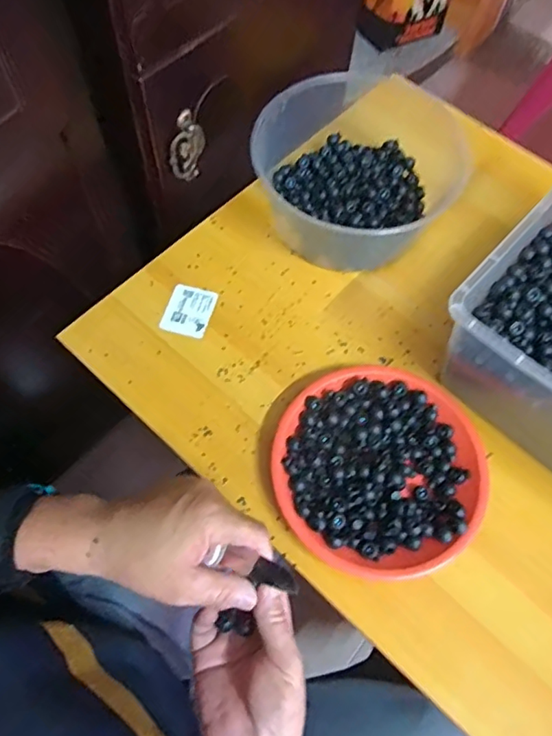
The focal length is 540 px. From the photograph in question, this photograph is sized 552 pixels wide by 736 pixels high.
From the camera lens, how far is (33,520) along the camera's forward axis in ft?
1.206

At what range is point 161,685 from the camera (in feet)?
1.598

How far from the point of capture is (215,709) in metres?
0.381

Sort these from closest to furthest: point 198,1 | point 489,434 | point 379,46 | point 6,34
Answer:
point 6,34
point 198,1
point 489,434
point 379,46

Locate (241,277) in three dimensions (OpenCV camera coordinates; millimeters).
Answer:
(-39, -102, 615)

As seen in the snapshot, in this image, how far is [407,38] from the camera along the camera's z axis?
4.586 ft

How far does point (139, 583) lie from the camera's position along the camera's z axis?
35.9 cm

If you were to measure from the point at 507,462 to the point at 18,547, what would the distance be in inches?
17.64

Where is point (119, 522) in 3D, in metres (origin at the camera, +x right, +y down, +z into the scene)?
(-0.109, 0.107, 0.376)

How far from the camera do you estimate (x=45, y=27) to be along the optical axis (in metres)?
0.427

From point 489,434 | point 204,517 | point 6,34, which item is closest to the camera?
point 204,517

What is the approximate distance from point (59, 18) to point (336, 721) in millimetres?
681

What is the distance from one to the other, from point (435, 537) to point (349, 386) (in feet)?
0.517

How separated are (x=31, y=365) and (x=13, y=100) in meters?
0.464

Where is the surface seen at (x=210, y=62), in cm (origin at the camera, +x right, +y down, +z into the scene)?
(-6.7, -31.4, 55.7)

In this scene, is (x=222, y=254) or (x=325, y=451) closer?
(x=325, y=451)

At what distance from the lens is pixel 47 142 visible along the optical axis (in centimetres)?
50.4

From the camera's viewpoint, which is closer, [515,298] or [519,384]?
[519,384]

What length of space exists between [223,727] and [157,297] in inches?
16.01

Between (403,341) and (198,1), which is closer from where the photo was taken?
(198,1)

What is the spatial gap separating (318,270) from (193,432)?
0.772 feet

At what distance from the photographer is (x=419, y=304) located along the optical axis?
0.606 m

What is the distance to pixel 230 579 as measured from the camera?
38.7cm
